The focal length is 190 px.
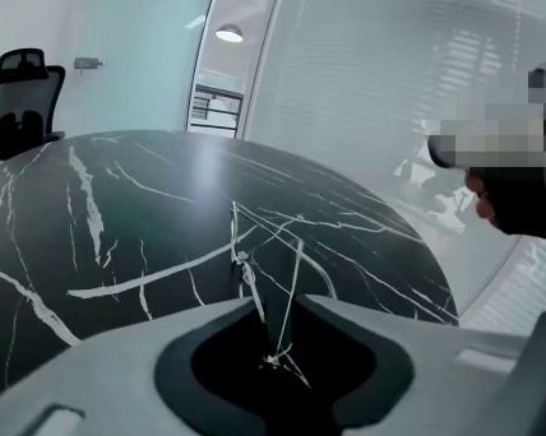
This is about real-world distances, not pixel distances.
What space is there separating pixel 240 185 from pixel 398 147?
0.458m

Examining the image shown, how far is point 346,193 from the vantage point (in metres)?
0.395

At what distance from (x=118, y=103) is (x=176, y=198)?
161.2 centimetres

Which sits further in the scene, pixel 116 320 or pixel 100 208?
pixel 100 208

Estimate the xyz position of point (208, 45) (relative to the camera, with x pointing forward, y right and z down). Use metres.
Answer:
(2.515, -1.145, -2.955)

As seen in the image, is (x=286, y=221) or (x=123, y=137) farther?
(x=123, y=137)

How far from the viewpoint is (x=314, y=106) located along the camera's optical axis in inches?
24.38

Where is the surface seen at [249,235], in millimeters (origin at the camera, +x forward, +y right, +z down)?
(192, -24, 17)

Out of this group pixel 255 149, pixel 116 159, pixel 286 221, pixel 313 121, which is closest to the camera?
pixel 286 221

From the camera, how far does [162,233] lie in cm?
16.2

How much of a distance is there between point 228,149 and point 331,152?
344 millimetres

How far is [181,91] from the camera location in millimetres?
1379

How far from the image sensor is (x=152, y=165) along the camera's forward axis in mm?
287

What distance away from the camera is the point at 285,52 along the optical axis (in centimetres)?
64.4

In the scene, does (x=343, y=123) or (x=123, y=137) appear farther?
(x=343, y=123)

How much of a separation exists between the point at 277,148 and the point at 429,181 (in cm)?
58.0

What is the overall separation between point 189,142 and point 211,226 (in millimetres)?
382

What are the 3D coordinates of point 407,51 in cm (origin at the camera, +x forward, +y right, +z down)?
(35.7, 37.6, -46.3)

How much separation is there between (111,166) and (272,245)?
0.284 m

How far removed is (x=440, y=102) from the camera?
34.6cm

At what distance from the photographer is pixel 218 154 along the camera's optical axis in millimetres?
419

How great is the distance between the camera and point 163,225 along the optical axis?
0.172 m

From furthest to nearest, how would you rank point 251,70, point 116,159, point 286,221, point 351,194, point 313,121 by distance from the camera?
point 251,70, point 313,121, point 351,194, point 116,159, point 286,221
